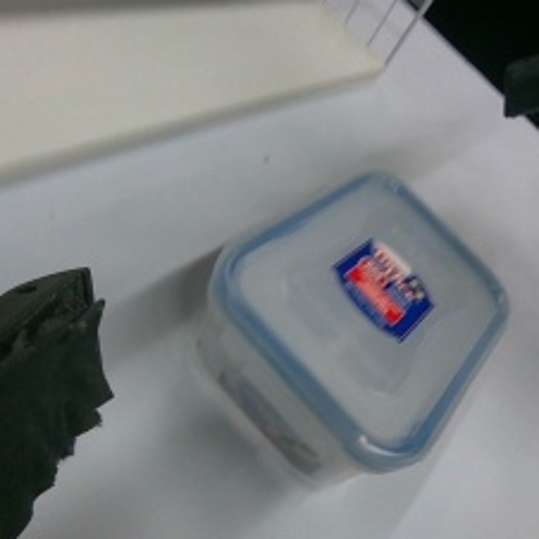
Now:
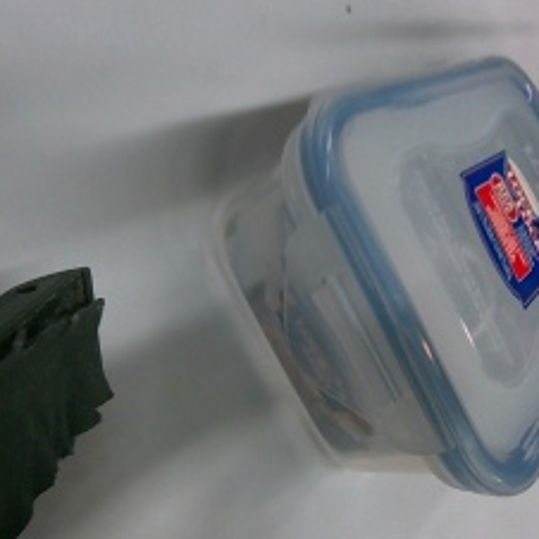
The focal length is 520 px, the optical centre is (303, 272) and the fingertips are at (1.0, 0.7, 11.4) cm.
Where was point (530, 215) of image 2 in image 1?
[400, 277]
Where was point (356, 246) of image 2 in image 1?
[256, 336]
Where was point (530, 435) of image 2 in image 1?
[419, 424]
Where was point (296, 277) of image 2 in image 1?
[231, 362]
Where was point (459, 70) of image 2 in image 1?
[326, 196]
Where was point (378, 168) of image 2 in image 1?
[267, 283]
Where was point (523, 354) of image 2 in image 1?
[402, 372]
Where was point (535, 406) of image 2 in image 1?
[420, 405]
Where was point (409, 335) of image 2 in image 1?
[304, 381]
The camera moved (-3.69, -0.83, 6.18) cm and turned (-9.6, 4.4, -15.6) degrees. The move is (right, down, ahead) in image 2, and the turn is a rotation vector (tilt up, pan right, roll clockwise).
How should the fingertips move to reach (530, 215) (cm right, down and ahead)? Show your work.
Same point in image 1: (400, 277)
Lens distortion: small
Corrected for the turn = (400, 277) rotated by (9.6, -4.4, 15.6) degrees = (367, 211)
Parallax in x = 367 - 530 = -163 px
Pixels from centre = 367 - 303 = 64 px
Depth = (focal length × move right - pixels from centre × move ahead) / parallax = (520 × (-3.69) - 64 × 6.18) / (-163) = (-1918.8 - 395.52) / (-163) = -2314.32 / (-163) = 14.2 cm
Right of the camera = (x - centre x) × depth / focal length = (530 - 303) × 14.2 / 520 = 6.2 cm
Down from the camera = (y - centre y) × depth / focal length = (215 - 272) × 14.2 / 520 = -1.6 cm
Offset = (right, down, depth) - fingertips = (6.2, -1.6, 14.2) - (1.0, 0.7, 11.4) = (5.2, -2.3, 2.8) cm
Between the fingers? no
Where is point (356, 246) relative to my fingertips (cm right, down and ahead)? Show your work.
Same point in image 1: (256, 336)
Lens distortion: small
Corrected for the turn = (256, 336) rotated by (9.6, -4.4, 15.6) degrees = (212, 229)
Parallax in x = 212 - 356 = -144 px
Pixels from centre = 212 - 303 = -91 px
Depth = (focal length × move right - pixels from centre × move ahead) / parallax = (520 × (-3.69) - (-91) × 6.18) / (-144) = (-1918.8 - (-562.38)) / (-144) = -1356.42 / (-144) = 9.4 cm
Right of the camera = (x - centre x) × depth / focal length = (356 - 303) × 9.4 / 520 = 1.0 cm
Down from the camera = (y - centre y) × depth / focal length = (246 - 272) × 9.4 / 520 = -0.5 cm
Offset = (right, down, depth) - fingertips = (1.0, -0.5, 9.4) - (1.0, 0.7, 11.4) = (0.0, -1.2, -2.0) cm
Between the fingers? maybe
